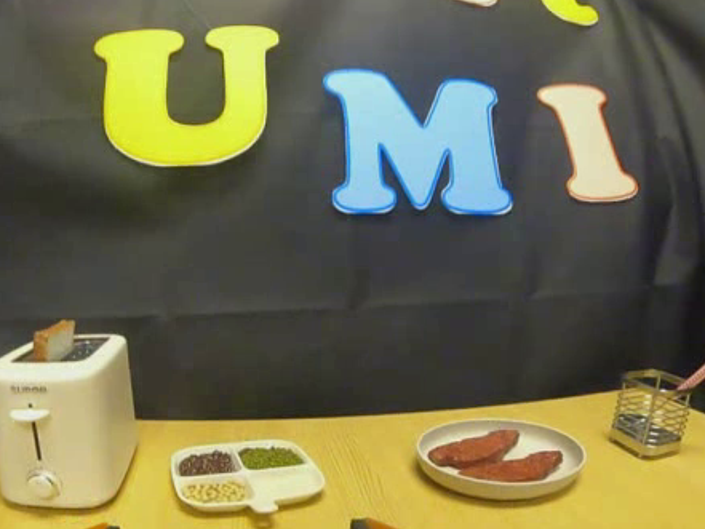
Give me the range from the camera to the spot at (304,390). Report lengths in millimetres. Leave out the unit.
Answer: 802
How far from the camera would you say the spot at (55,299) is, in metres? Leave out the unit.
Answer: 0.729
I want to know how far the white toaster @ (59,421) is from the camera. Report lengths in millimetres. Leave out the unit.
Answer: 389
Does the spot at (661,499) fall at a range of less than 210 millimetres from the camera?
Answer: No
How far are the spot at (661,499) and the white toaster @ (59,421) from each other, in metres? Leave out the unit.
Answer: 0.609
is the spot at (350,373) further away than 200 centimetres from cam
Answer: No
